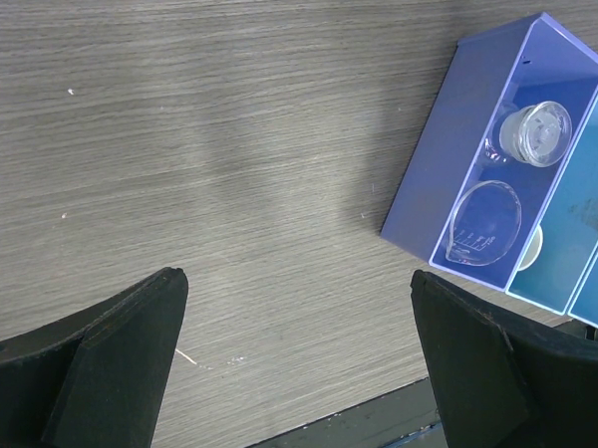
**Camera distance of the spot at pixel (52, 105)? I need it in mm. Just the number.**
224

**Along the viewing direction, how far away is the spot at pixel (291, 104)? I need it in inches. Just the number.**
10.6

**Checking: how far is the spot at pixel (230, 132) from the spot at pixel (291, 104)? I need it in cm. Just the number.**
4.6

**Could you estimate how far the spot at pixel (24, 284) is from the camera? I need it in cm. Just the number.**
24.0

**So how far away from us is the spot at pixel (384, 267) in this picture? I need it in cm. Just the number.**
32.5

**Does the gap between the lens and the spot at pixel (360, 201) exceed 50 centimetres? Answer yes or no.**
no

